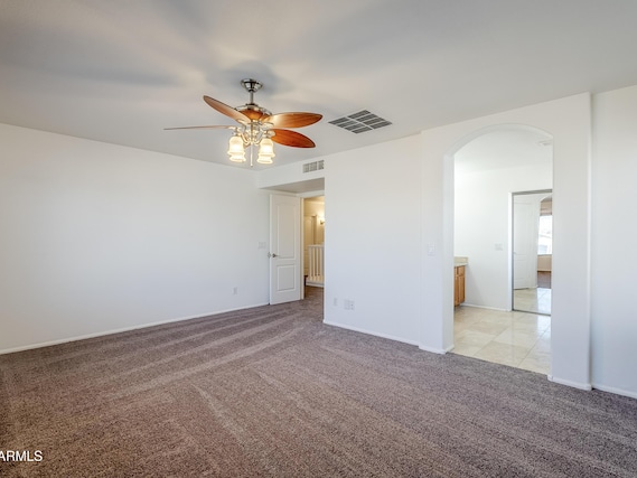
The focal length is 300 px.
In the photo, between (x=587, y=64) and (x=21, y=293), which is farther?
(x=21, y=293)

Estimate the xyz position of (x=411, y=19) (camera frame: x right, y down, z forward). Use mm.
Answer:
(553, -1305, 1801)

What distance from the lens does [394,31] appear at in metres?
1.91

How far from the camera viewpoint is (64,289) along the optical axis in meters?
3.91

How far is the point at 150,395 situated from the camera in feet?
8.52

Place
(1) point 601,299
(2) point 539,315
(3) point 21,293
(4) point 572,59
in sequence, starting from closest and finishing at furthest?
(4) point 572,59, (1) point 601,299, (3) point 21,293, (2) point 539,315

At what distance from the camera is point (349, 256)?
4591mm

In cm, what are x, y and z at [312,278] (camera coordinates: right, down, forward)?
(-16, 113, 879)

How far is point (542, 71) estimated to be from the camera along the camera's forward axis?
235cm

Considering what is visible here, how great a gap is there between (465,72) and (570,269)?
2.01m

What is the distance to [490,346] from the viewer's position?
3757 millimetres

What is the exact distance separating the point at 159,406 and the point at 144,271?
268 centimetres

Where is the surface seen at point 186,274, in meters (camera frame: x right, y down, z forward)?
(-2.17, 0.59, 5.00)

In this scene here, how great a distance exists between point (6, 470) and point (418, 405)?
270 centimetres

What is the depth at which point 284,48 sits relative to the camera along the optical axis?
207 centimetres

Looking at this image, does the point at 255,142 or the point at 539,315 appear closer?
the point at 255,142

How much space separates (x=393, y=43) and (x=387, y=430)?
2.65 meters

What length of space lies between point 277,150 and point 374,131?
1.53 m

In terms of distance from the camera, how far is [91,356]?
11.3 feet

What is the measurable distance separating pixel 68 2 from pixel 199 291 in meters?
4.15

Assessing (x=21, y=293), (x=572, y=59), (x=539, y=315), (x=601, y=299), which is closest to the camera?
(x=572, y=59)

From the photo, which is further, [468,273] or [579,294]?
[468,273]

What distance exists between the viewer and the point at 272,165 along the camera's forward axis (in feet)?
18.0
